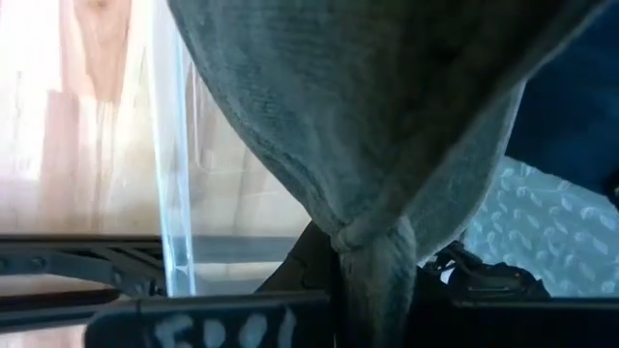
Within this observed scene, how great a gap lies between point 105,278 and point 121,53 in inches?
6.86

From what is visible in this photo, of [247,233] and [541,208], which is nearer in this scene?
[247,233]

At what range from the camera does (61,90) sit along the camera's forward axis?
0.225 m

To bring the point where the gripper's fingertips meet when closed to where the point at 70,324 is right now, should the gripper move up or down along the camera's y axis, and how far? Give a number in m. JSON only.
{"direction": "down", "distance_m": 0.108}

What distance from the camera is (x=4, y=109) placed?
0.214 m

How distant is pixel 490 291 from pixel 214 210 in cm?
37.1

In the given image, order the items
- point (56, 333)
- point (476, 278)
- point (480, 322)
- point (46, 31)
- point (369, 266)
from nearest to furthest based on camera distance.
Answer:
point (480, 322) → point (369, 266) → point (46, 31) → point (56, 333) → point (476, 278)

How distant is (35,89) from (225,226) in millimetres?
189

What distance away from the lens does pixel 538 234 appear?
1623mm

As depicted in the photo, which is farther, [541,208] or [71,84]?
[541,208]

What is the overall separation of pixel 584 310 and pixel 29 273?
32.1 centimetres

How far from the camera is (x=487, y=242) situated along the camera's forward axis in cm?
186.7

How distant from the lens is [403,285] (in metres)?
0.062

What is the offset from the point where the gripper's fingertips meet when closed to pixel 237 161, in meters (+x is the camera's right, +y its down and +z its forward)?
(-0.084, -0.034, 0.202)

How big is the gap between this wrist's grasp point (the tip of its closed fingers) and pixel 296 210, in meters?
0.258

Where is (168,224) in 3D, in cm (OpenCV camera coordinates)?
(-13.6, 4.6, 29.6)

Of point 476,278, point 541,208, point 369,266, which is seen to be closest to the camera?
point 369,266

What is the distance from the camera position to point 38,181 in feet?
0.774

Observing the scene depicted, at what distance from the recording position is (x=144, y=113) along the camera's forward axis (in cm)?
25.7

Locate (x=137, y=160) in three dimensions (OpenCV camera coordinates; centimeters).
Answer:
(-14.9, -1.3, 26.6)

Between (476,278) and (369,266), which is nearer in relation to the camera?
(369,266)

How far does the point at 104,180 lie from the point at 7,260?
83 millimetres

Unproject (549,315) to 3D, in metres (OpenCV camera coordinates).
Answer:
(0.028, 0.016, 0.037)

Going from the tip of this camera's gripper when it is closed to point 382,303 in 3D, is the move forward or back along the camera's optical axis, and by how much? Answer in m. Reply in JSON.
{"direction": "back", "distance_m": 0.047}

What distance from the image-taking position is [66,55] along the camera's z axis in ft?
0.722

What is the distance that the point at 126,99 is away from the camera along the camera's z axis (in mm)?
247

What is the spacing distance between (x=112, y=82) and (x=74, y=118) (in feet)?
0.127
